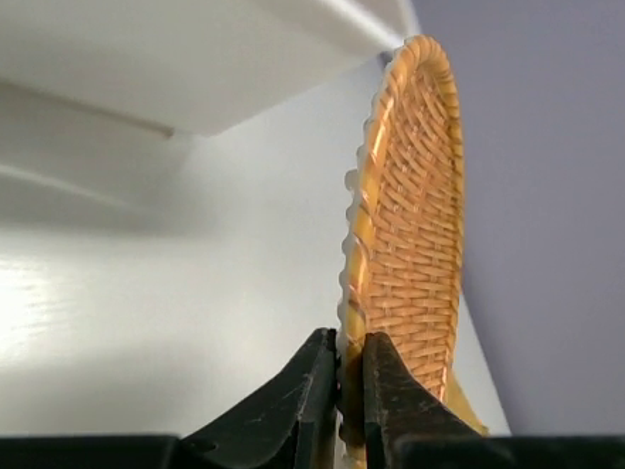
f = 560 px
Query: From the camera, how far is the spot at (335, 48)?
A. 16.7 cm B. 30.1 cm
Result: B
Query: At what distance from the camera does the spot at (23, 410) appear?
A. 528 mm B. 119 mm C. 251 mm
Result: C
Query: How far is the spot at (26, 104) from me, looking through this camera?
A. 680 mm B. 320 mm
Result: B
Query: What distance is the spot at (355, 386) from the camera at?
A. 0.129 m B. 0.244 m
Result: A
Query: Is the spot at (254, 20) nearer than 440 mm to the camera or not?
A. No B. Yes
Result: B
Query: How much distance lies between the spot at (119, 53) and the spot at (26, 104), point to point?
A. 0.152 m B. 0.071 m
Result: B
